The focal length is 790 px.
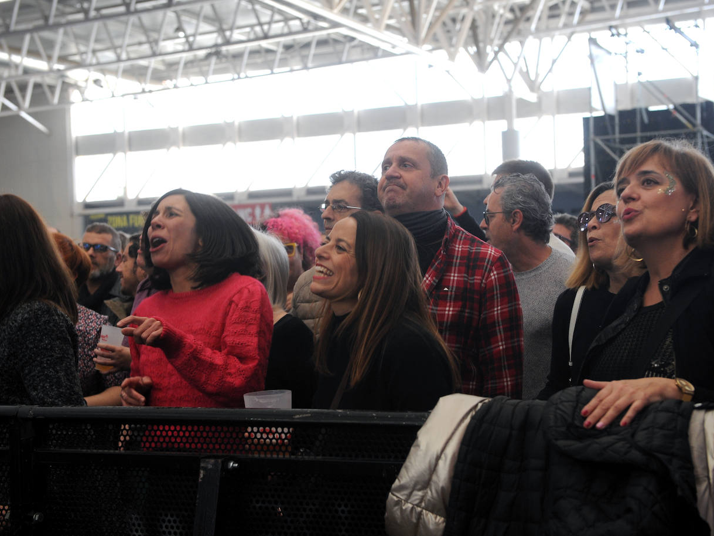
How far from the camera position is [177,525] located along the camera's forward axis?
1526 millimetres

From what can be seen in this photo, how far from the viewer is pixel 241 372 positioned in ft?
7.18

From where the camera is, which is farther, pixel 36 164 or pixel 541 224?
pixel 36 164

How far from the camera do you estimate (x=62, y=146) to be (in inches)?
890

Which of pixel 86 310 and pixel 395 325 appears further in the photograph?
pixel 86 310

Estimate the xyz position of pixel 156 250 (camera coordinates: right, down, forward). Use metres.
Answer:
(-0.61, -0.05, 2.43)

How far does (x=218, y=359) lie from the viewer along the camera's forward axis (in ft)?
7.08

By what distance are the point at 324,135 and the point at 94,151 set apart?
24.0 feet

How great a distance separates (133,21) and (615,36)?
1155 cm

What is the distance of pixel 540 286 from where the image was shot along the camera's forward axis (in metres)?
3.14

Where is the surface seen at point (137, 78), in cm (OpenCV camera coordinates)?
(-583, -505, 2117)

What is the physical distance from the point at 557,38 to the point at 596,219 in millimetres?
14792

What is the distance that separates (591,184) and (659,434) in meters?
8.03

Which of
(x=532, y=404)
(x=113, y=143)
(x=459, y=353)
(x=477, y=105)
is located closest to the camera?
(x=532, y=404)

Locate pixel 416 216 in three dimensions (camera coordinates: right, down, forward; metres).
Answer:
(0.22, -0.19, 2.90)

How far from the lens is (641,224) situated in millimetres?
1935

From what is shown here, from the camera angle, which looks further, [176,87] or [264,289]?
[176,87]

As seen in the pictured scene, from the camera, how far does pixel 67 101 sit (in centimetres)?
2227

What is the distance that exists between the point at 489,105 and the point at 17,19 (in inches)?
422

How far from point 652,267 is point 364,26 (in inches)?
416

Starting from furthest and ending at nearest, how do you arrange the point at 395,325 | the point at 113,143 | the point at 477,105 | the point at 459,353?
the point at 113,143, the point at 477,105, the point at 459,353, the point at 395,325

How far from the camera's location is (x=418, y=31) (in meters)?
12.0

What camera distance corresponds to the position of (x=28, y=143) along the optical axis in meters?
23.3
